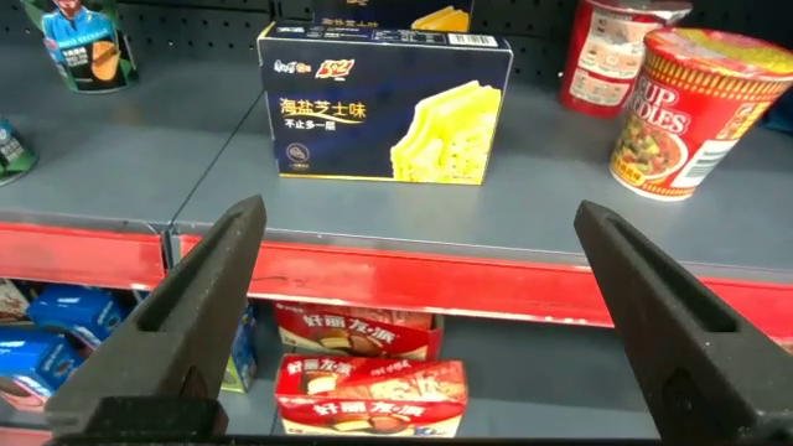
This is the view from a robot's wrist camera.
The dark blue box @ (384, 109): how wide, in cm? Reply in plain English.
The true width of the dark blue box @ (384, 109) is 10.4 centimeters.
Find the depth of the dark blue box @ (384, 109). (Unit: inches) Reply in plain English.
The dark blue box @ (384, 109) appears at a camera distance of 10.6 inches.
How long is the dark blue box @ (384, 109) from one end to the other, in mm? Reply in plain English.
The longest side of the dark blue box @ (384, 109) is approximately 156 millimeters.
